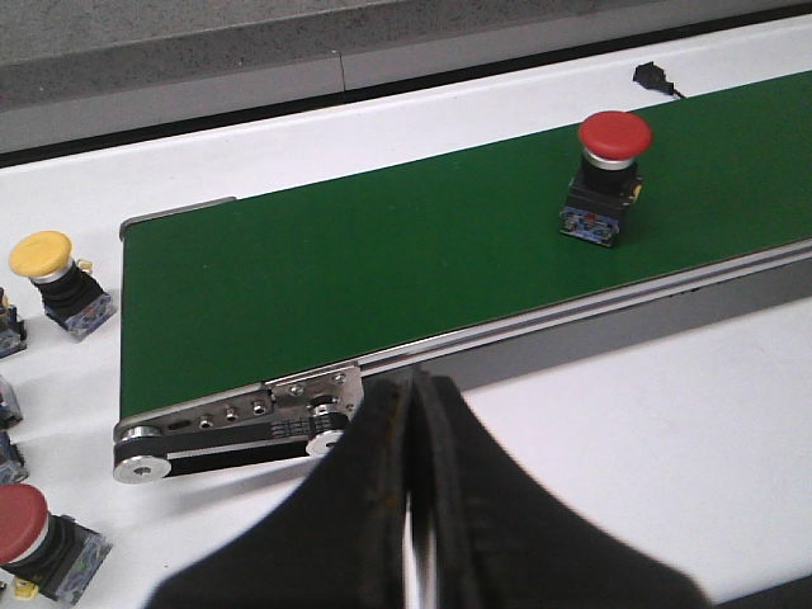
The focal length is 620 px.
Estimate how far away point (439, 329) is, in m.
0.35
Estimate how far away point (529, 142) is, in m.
0.45
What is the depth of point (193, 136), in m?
0.59
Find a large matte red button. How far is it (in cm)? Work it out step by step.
Pixel: (615, 136)
Opposite edges: (579, 135), (651, 135)
Span in pixels = 651 - 579 = 72 px
Real span ≈ 3.7 cm
Depth = focal length · real span / span in pixels = 620 · 3.7 / 72 = 31.9 cm
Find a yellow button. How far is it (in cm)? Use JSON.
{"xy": [41, 254], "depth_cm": 40.0}
